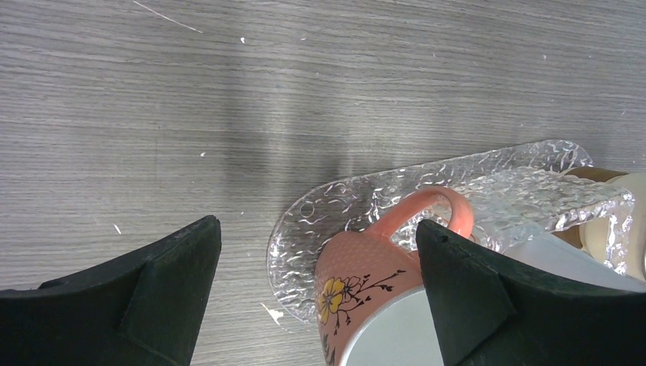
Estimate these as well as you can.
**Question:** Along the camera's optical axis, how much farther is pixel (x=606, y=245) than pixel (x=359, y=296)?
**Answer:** ~49 millimetres

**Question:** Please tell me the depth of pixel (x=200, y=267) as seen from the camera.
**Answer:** ~125 millimetres

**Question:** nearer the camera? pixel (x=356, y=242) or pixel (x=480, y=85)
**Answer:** pixel (x=356, y=242)

